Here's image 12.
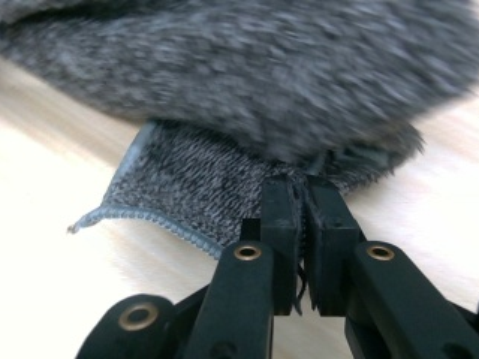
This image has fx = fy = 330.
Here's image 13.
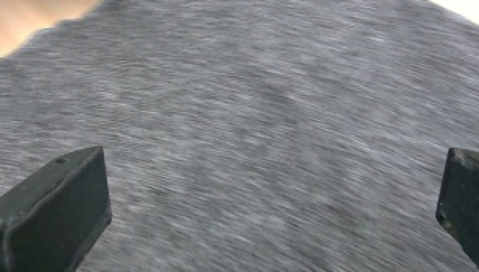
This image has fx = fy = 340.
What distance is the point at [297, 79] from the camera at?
18.6 centimeters

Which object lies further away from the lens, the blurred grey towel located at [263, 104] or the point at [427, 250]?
the blurred grey towel located at [263, 104]

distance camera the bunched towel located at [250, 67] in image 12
8.7 centimeters

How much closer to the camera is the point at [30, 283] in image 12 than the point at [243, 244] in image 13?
2.3 centimeters

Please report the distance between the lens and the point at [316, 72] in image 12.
8.0 centimeters

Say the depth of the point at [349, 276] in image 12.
7.0 centimeters

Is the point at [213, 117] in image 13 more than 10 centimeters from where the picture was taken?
yes

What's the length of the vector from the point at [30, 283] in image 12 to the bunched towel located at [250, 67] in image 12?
10.6 centimeters

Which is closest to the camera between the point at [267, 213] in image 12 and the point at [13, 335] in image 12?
the point at [267, 213] in image 12

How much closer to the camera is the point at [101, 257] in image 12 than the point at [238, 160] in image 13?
4.2 centimeters

